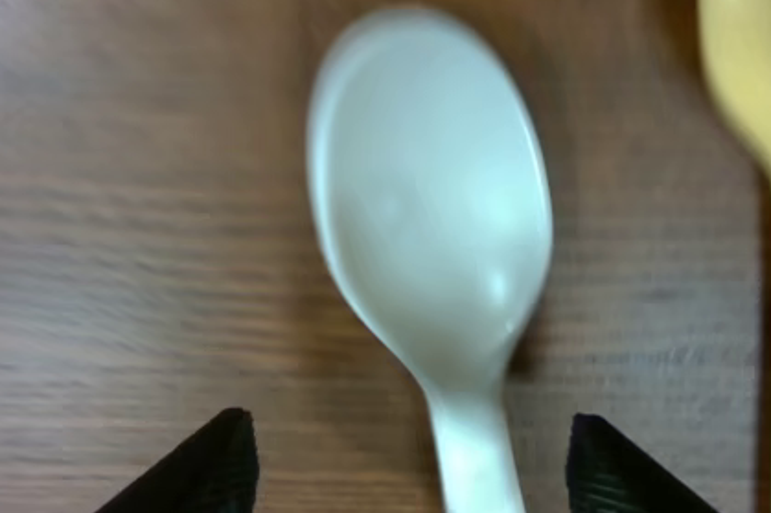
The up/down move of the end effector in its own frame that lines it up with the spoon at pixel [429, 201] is 3.9cm up.
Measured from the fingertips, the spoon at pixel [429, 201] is 3.9cm away.
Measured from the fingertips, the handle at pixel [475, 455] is 1.5cm away.
